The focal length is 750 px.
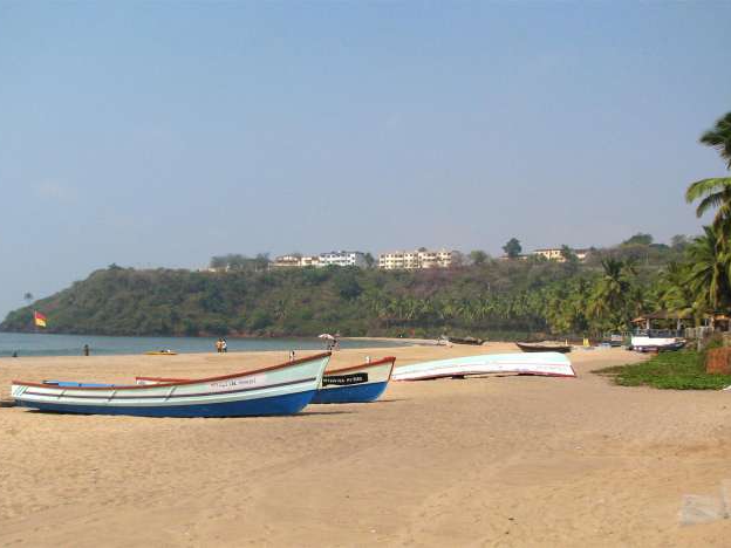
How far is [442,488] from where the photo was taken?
9392mm

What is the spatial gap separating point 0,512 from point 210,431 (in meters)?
6.46

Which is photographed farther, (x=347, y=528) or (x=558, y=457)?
(x=558, y=457)

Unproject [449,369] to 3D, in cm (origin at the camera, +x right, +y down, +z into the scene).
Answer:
(329, 376, 2965)

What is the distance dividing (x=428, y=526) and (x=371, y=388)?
13.4 m

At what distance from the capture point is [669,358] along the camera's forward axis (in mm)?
37803

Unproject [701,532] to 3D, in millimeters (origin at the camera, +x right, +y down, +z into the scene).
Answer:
(2748, 2117, 6226)

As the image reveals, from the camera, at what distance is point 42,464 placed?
11.1 metres

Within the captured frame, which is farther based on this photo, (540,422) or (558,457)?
(540,422)

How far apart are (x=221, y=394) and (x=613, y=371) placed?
22248 mm

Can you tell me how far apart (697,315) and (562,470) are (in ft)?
150

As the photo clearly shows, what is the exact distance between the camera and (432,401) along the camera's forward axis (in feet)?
69.4

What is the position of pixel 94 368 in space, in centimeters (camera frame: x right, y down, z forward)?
(-1445, 503, 3973)

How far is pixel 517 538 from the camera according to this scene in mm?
7109

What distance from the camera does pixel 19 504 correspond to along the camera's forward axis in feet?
28.6

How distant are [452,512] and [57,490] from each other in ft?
16.4

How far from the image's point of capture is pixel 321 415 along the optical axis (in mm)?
17683

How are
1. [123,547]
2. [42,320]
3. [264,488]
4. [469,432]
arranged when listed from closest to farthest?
[123,547] < [264,488] < [469,432] < [42,320]

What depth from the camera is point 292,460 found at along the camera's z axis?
11539 mm

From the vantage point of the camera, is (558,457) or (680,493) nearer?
(680,493)

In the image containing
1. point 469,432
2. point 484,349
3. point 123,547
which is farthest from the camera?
point 484,349

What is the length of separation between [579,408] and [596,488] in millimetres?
10229

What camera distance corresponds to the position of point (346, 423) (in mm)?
16010
